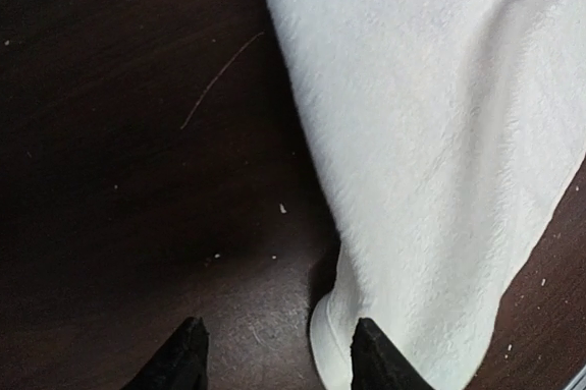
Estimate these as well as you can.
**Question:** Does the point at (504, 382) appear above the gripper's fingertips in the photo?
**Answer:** no

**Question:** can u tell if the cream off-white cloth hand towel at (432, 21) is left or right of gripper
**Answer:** right

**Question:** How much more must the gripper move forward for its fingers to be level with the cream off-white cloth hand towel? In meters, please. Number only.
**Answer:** 0.106

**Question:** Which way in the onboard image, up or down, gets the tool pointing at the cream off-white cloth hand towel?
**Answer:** up

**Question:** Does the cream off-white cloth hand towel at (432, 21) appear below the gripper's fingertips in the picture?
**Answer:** no

